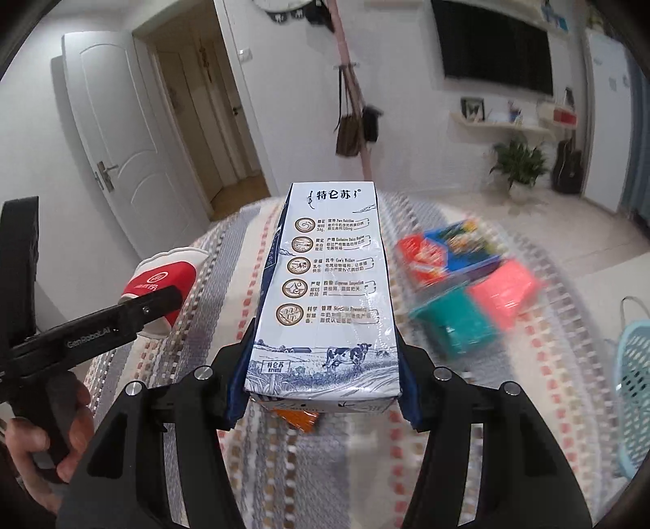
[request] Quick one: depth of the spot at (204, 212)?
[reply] 90.3 in
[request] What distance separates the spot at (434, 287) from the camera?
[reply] 7.6 in
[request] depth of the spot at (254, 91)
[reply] 52.5 in
